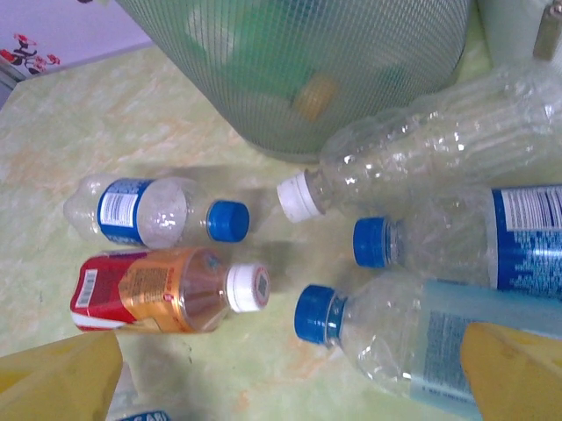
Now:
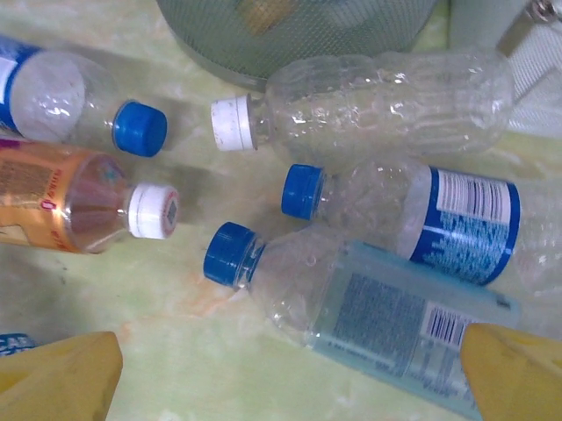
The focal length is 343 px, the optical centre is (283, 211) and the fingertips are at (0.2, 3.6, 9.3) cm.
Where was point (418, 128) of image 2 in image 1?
[469, 156]
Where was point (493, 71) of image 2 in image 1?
[534, 79]
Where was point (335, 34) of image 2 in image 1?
[376, 96]
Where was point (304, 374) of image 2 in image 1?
out of view
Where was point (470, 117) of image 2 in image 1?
[523, 129]
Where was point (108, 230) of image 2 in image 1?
[216, 310]
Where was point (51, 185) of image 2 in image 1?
[168, 281]
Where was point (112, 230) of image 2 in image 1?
[219, 309]
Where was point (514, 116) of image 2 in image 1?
out of view
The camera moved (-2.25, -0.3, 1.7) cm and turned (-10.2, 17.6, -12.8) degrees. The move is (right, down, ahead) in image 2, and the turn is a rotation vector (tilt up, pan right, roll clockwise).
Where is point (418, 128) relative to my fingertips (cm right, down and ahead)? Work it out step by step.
In image 1: (469, 156)
Lens distortion: small
With the camera's turn undone = (469, 156) rotated by (10.2, -17.6, 12.8) degrees = (366, 130)
Shift in x = 366 - 418 = -52 px
Pixels from centre = 366 - 283 = 83 px
Depth = (focal length · move right - pixels from centre · move ahead) / shift = (343 · (-2.25) - 83 · 1.7) / (-52) = (-771.75 - 141.1) / (-52) = -912.85 / (-52) = 17.6 cm
Right of the camera = (x - centre x) · depth / focal length = (418 - 283) · 17.6 / 343 = 6.9 cm
Down from the camera = (y - centre y) · depth / focal length = (128 - 211) · 17.6 / 343 = -4.3 cm
From the fingertips = (right, down, depth) - fingertips = (6.9, -4.3, 17.6) - (0.2, 3.6, 9.3) = (6.7, -7.9, 8.3) cm
Between the fingers? no
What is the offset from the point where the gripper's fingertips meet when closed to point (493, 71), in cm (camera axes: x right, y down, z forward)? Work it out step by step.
In image 1: (534, 79)
Lens distortion: small
With the camera's turn undone = (534, 79) rotated by (10.2, -17.6, 12.8) degrees = (435, 77)
Shift in x = 435 - 493 = -58 px
Pixels from centre = 435 - 283 = 152 px
Depth = (focal length · move right - pixels from centre · move ahead) / shift = (343 · (-2.25) - 152 · 1.7) / (-58) = (-771.75 - 258.4) / (-58) = -1030.15 / (-58) = 17.8 cm
Right of the camera ≈ 11.1 cm
Down from the camera ≈ -7.4 cm
From the fingertips = (right, down, depth) - fingertips = (11.1, -7.4, 17.8) - (0.2, 3.6, 9.3) = (10.9, -11.0, 8.5) cm
Between the fingers? no
